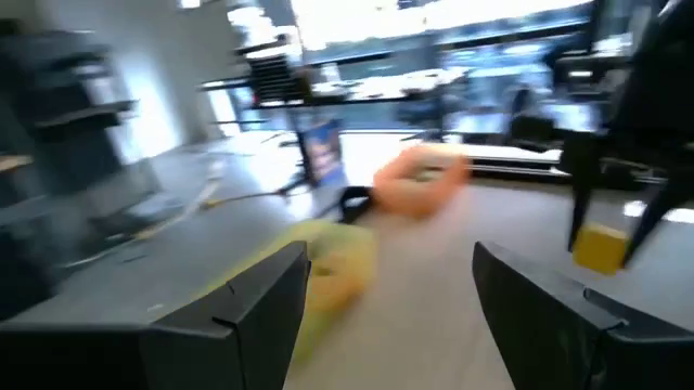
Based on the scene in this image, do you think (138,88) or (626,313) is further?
(138,88)

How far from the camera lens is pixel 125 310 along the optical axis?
1.94 meters

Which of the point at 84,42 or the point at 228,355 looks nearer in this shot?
the point at 228,355

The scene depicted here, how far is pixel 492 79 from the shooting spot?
121.09 inches

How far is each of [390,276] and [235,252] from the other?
199.5 cm

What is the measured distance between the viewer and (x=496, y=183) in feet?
2.13

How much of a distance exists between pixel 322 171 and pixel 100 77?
205.0 cm

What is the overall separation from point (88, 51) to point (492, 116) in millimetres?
3534

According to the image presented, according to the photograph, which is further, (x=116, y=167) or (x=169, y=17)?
(x=169, y=17)

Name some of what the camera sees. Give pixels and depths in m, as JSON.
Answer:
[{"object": "cube", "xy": [599, 246], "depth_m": 0.268}]

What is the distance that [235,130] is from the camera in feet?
14.59

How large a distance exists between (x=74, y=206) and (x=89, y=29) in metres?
1.68

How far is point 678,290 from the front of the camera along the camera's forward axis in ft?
1.20

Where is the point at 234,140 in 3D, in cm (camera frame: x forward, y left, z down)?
(443.7, 146.1, -74.0)

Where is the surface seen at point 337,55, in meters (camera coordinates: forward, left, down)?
(3.551, 0.126, -1.450)

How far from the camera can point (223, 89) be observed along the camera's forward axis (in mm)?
4244

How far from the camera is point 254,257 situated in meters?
0.46

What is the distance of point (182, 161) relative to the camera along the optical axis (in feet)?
13.82
